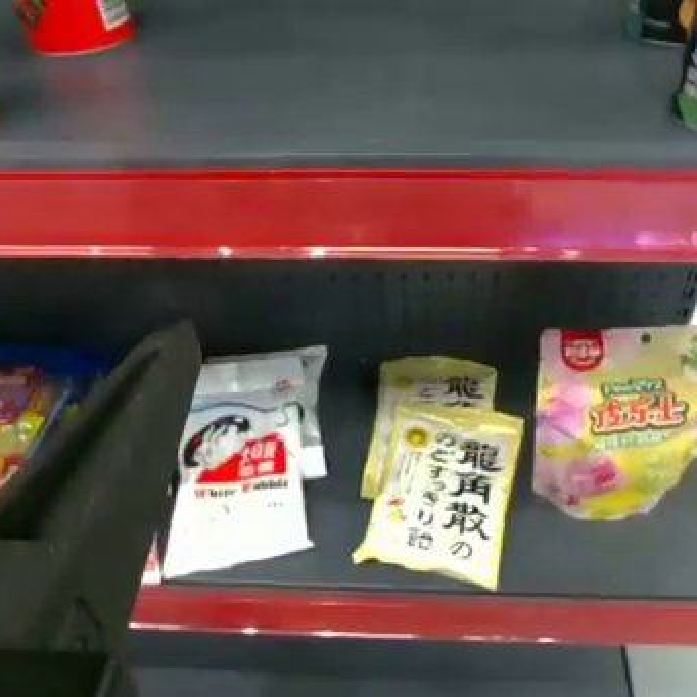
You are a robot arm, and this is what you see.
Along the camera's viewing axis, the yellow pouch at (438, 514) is 63 centimeters out.
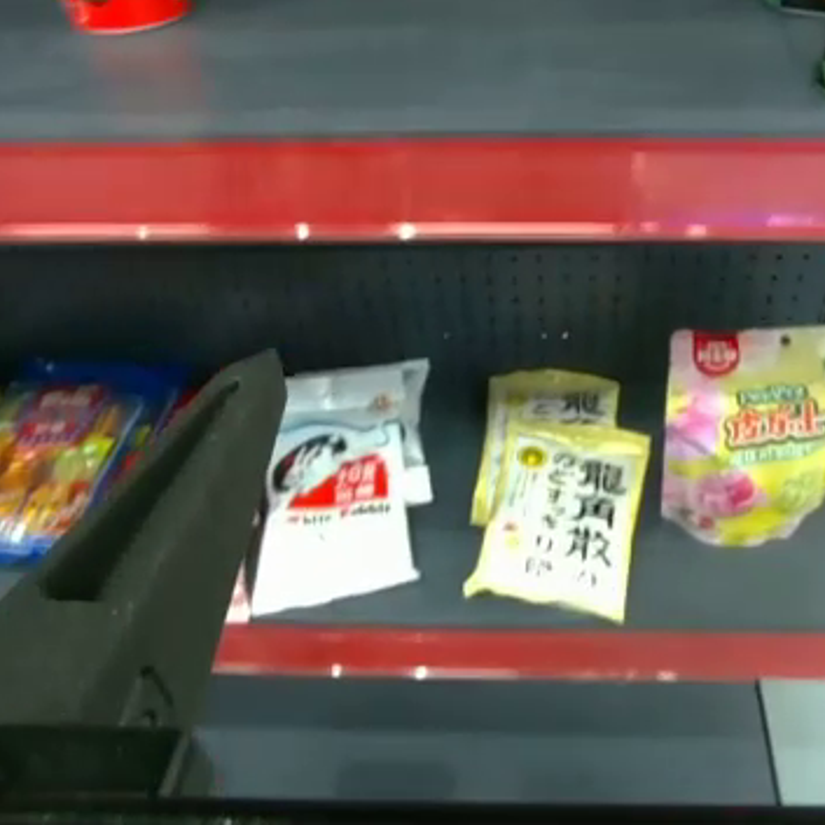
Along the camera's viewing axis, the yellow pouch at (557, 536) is 66 centimeters out.
